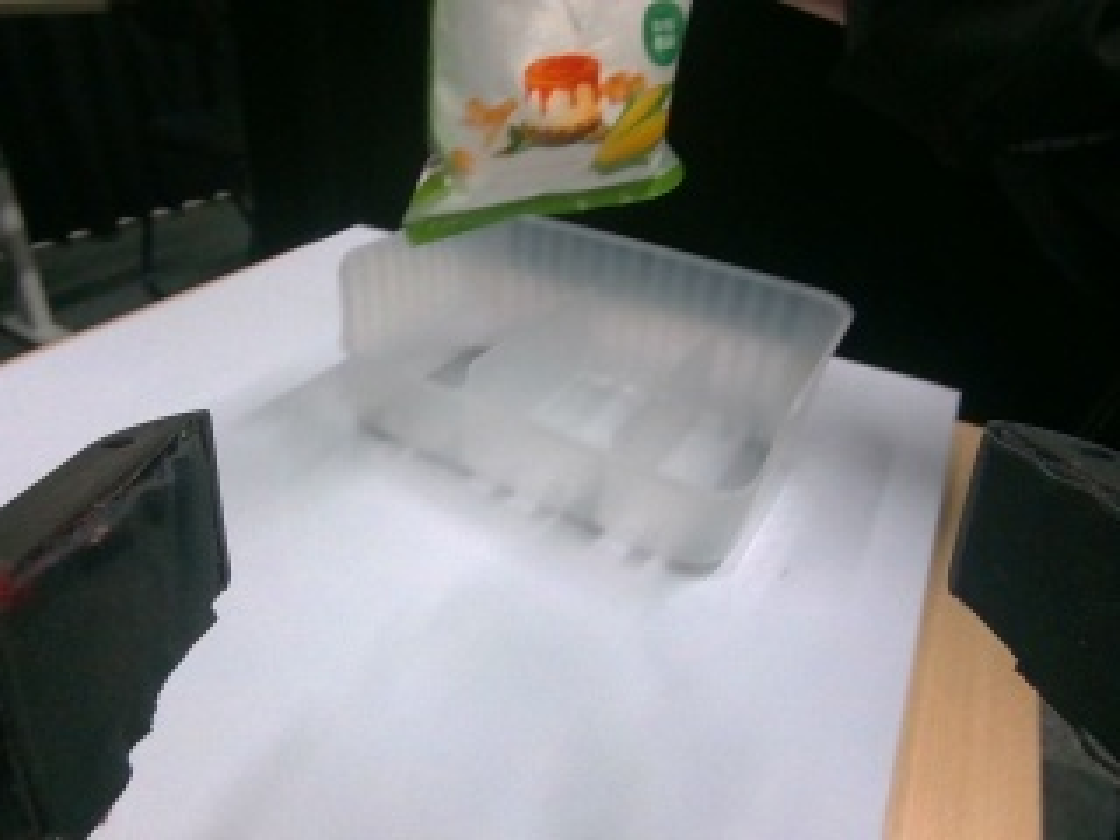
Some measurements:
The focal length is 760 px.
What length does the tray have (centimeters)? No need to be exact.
About 26 centimetres.
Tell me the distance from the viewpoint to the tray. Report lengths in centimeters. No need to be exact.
Its depth is about 46 centimetres.
